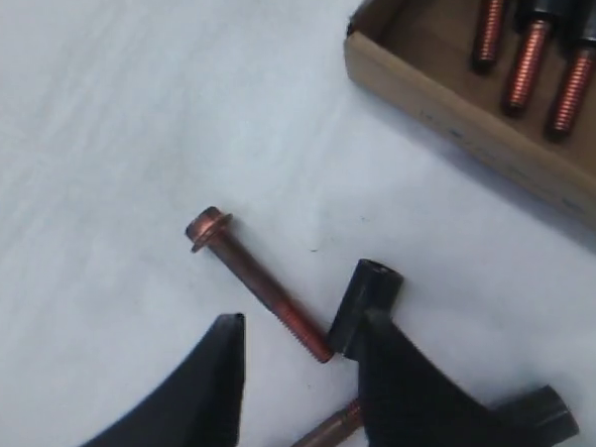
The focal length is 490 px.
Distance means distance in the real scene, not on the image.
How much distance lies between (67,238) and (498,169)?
167 millimetres

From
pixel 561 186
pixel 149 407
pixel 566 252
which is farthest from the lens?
pixel 566 252

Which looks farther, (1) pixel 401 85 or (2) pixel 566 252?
(2) pixel 566 252

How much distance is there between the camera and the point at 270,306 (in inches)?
7.31

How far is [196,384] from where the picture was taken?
0.086 meters

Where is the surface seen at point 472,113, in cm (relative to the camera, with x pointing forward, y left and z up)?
(13.8, -4.9, 3.1)

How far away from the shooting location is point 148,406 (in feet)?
0.265

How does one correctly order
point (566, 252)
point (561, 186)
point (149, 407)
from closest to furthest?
1. point (149, 407)
2. point (561, 186)
3. point (566, 252)

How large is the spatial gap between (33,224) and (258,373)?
10.9 cm

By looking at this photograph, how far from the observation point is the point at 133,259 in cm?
19.7

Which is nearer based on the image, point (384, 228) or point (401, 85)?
point (401, 85)

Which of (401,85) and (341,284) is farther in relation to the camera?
(341,284)

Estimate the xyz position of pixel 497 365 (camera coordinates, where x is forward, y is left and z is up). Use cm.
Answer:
(18.3, -7.2, -5.1)

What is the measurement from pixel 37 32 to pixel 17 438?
166 mm

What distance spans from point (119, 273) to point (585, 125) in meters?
0.180

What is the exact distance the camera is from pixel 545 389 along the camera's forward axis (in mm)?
174

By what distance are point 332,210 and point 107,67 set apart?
10.5 cm

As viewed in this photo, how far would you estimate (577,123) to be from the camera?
17.0 cm

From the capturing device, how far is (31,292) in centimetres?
20.6

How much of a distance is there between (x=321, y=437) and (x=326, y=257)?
6.7 cm

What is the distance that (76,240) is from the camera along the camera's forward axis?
0.659ft

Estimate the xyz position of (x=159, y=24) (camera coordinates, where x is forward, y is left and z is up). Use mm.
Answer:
(184, 52, 75)

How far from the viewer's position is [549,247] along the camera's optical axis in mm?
176
